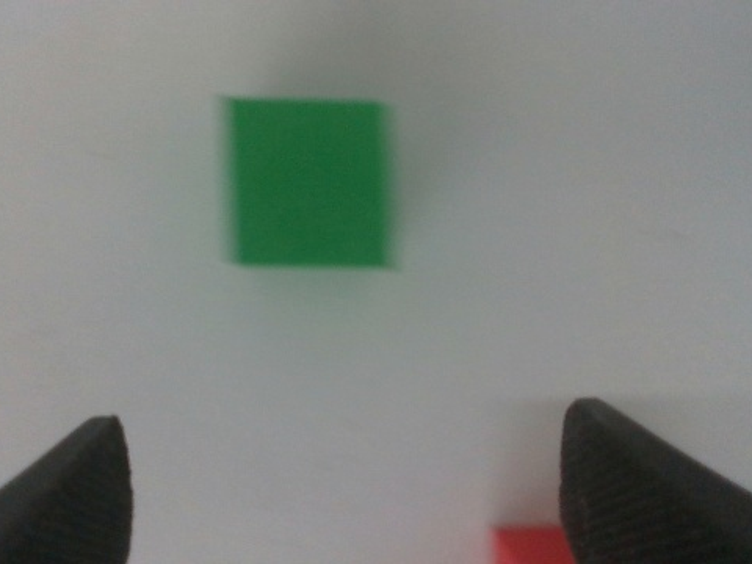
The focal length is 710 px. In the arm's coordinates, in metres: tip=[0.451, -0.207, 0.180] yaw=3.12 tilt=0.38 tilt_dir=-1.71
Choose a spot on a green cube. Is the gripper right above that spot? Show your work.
Green cube: pixel (306, 182)
Where the gripper would land: (329, 357)
Error right in the picture ≈ -0.006 m
Error up in the picture ≈ 0.060 m
Picture right, in the arm's axes = (cos(yaw), sin(yaw)) = (cos(3.12), sin(3.12)) = (-1.000, 0.022)
Picture up, in the arm's axes = (-sin(yaw), cos(yaw)) = (-0.022, -1.000)
Move = error right × picture right + error up × picture up = -0.006 × (-1.000, 0.022) + 0.060 × (-0.022, -1.000) = (0.005, -0.060) m
Goal = tip + move = (0.451, -0.207) + (0.005, -0.060) = (0.456, -0.267) m
Distance to move = √(0.005² + (-0.060)²) = 0.060 m
Lined up (within 0.02 m)? 0.060 ≥ 0.02, so no
